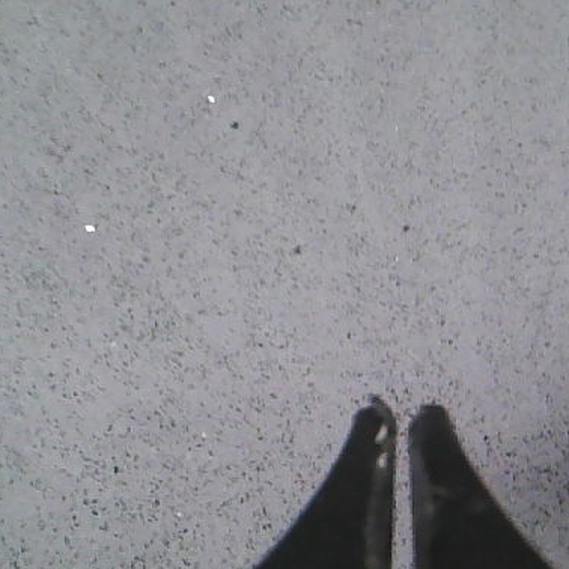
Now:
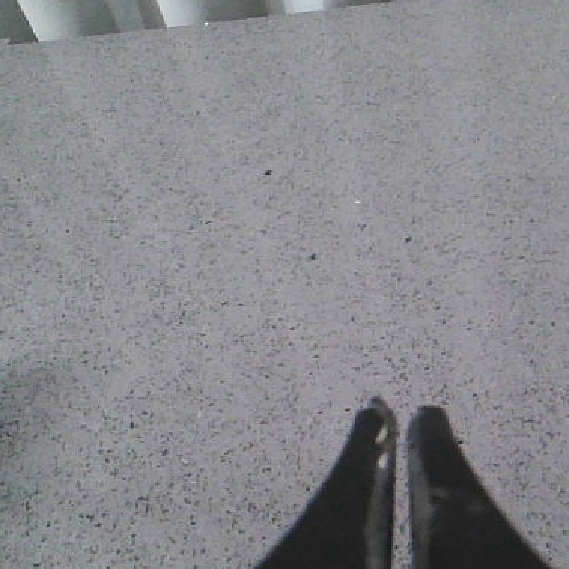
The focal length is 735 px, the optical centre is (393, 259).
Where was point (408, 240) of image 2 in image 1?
[406, 228]
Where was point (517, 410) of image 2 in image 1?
[532, 457]
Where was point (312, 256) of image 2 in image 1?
[296, 249]
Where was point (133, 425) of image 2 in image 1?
[117, 469]
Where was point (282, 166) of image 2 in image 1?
[250, 115]
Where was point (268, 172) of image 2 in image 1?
[235, 124]
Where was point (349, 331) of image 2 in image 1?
[346, 353]
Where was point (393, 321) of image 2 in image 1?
[394, 340]
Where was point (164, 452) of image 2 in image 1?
[155, 503]
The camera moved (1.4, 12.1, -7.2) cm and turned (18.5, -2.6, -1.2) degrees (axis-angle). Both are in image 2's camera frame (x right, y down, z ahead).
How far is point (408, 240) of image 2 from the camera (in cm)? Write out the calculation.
Same point in image 1: (406, 228)
Lens distortion: small
Without the rotation = (406, 228) rotated by (-18.5, 2.6, 1.2) degrees = (439, 472)
Shift in y = 472 − 240 = 232 px
Pixels from centre = 472 − 259 = 213 px
Depth = (focal length × move down − pixels from centre × move ahead) / shift = (735 × 12.1 − 213 × (-7.2)) / 232 = (8893.5 − (-1533.6)) / 232 = 10427.1 / 232 = 44.9 cm
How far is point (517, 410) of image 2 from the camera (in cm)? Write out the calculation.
Same point in image 1: (532, 457)
Lens distortion: small
Without the rotation = (532, 457) rotated by (-18.5, 2.6, 1.2) degrees = (585, 755)
Shift in y = 755 − 410 = 345 px
Pixels from centre = 755 − 259 = 496 px
Depth = (focal length × move down − pixels from centre × move ahead) / shift = (735 × 12.1 − 496 × (-7.2)) / 345 = (8893.5 − (-3571.2)) / 345 = 12464.7 / 345 = 36.1 cm
